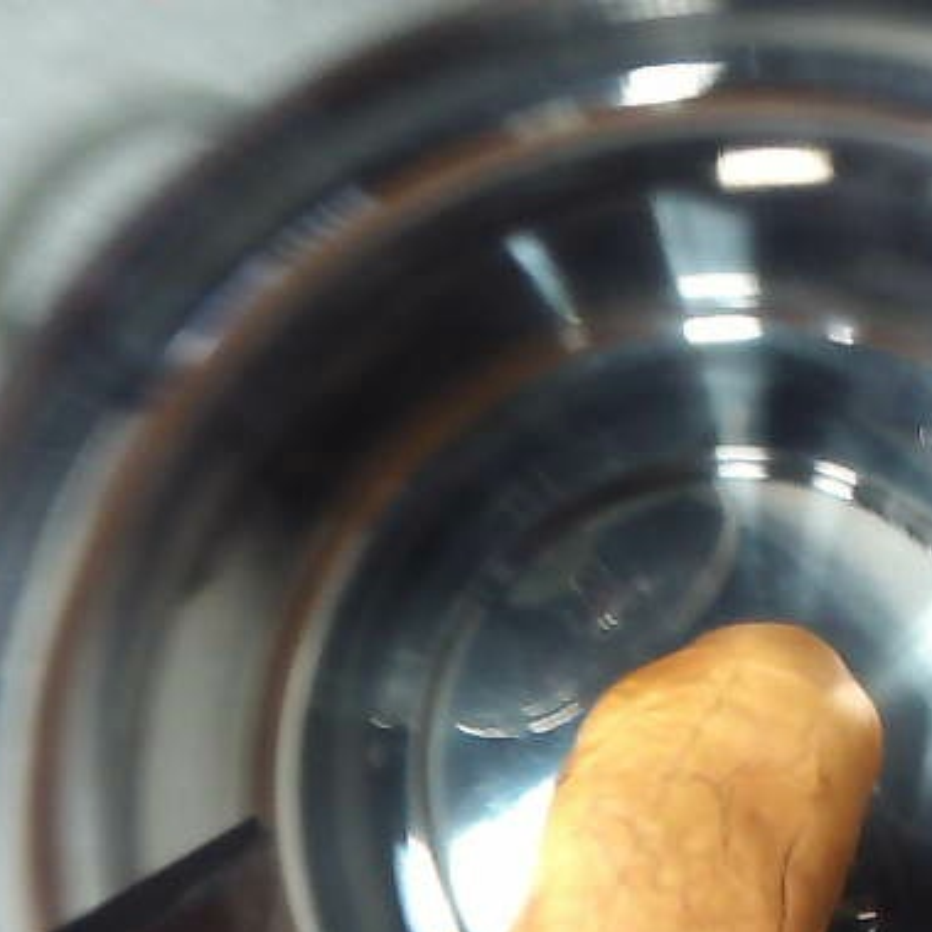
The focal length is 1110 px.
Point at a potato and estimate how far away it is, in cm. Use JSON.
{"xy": [694, 866], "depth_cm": 16.8}
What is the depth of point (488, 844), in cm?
24.8
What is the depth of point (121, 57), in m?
0.34
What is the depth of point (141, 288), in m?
0.18
